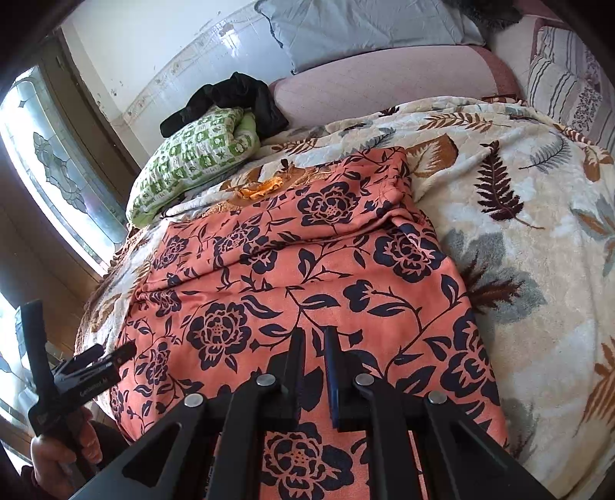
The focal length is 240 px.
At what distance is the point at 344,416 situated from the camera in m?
0.065

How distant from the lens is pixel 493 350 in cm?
12.3

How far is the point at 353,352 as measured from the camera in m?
0.162

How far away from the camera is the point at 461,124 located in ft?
1.092

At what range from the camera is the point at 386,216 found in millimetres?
220

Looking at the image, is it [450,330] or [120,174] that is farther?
[120,174]

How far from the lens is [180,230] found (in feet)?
1.293

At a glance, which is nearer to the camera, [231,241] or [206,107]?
[231,241]

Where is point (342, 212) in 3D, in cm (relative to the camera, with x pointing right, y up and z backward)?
(3.6, 6.7, -26.6)

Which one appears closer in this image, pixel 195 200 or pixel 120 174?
pixel 195 200

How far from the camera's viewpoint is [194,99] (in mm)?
552

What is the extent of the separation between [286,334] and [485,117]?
0.563 m

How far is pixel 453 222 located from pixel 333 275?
0.140m

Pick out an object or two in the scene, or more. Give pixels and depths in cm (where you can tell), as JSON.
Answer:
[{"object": "blanket", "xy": [518, 215]}, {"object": "dress", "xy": [307, 269], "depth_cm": 23.5}, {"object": "grey pillow", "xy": [365, 27]}, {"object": "pink bolster", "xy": [384, 84], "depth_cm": 43.6}]

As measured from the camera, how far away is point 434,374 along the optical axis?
0.129 metres

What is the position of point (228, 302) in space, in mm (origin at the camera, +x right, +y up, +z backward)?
(-84, -32, -226)

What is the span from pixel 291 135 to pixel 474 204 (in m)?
0.513

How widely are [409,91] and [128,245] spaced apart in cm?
98.2
